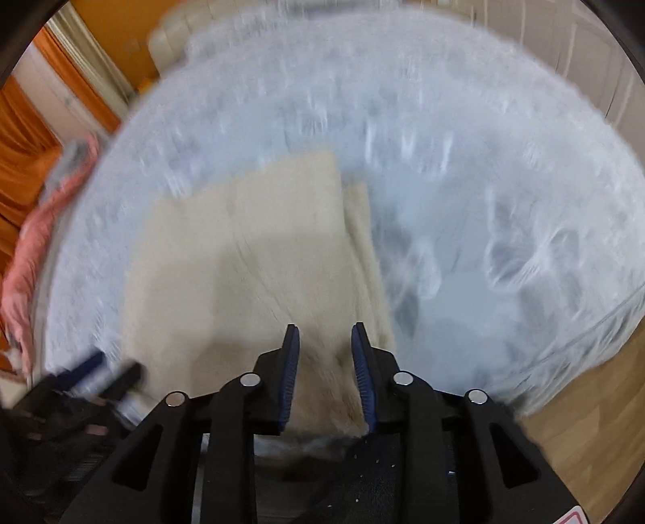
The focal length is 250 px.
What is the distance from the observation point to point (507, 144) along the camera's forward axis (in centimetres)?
23.5

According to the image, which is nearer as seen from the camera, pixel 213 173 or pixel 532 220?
pixel 532 220

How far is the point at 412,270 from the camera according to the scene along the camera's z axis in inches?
8.31

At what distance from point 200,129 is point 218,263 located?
43.6cm

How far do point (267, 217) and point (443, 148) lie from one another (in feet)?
0.755

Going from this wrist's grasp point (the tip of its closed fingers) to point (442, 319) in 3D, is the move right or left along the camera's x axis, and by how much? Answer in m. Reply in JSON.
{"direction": "right", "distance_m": 0.096}

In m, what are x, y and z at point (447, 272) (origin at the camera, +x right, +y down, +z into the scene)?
(0.108, 0.001, 0.202)

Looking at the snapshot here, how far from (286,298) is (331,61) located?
22.21 inches

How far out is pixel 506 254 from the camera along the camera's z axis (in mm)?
192

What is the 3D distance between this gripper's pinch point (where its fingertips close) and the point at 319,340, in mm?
15

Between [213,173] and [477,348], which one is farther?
[213,173]

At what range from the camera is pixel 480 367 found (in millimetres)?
165

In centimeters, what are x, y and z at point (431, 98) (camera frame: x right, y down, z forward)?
(16.9, -27.2, 29.6)

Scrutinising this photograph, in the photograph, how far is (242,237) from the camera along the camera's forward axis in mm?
175

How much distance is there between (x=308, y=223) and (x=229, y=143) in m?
0.302

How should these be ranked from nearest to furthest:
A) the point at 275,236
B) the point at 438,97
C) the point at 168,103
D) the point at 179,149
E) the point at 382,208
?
1. the point at 275,236
2. the point at 382,208
3. the point at 438,97
4. the point at 179,149
5. the point at 168,103

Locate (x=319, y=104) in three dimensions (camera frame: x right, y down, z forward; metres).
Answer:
(-0.008, -0.272, 0.343)

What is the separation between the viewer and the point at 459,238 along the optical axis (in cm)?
21.0

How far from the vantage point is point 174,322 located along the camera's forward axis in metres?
0.160

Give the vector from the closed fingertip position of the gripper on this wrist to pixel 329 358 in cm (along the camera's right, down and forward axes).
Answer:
(0.2, 1.4, 1.0)

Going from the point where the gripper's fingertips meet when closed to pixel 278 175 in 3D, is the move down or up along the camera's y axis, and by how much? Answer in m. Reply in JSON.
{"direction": "up", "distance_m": 0.114}

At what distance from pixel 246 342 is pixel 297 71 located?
1.862ft

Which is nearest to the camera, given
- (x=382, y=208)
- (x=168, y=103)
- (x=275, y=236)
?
(x=275, y=236)

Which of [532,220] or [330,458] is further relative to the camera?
[532,220]

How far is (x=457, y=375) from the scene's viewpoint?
16.9 centimetres

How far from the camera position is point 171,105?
0.604 metres

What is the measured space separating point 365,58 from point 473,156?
38.0cm
